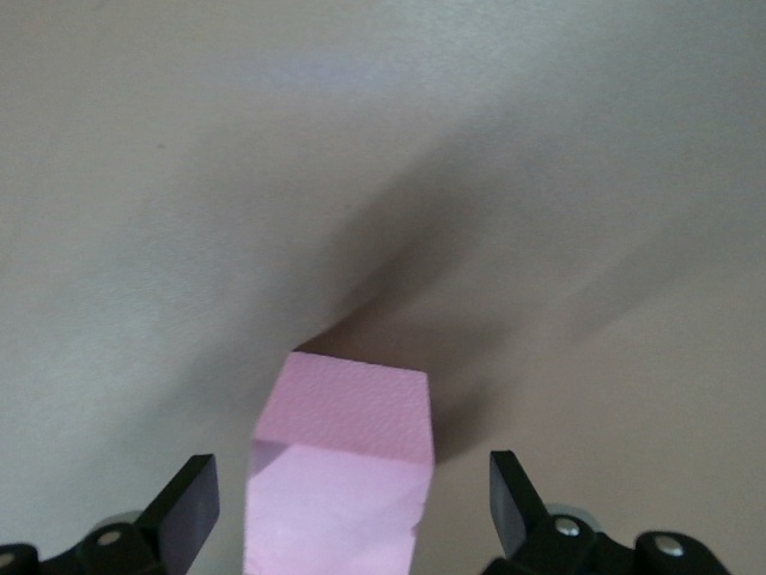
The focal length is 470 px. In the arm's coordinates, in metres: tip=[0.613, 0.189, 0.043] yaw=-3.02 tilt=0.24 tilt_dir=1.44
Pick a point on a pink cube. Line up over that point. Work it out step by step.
Pink cube: pixel (347, 443)
Spot straight below the gripper: (355, 458)
Gap right in the picture ≈ -0.001 m
Gap up in the picture ≈ 0.013 m
Picture right, in the arm's axes = (cos(yaw), sin(yaw)) = (cos(-3.02), sin(-3.02)) = (-0.993, -0.121)
Picture up, in the arm's axes = (-sin(yaw), cos(yaw)) = (0.121, -0.993)
Move = gap right · picture right + gap up · picture up = -0.001 · (-0.993, -0.121) + 0.013 · (0.121, -0.993) = (0.003, -0.013) m
Target = tip + move = (0.613, 0.189) + (0.003, -0.013) = (0.616, 0.176) m
Length of the move = √(0.003² + (-0.013)²) = 0.013 m
Already lined up (within 0.02 m)? 0.013 < 0.02, so yes
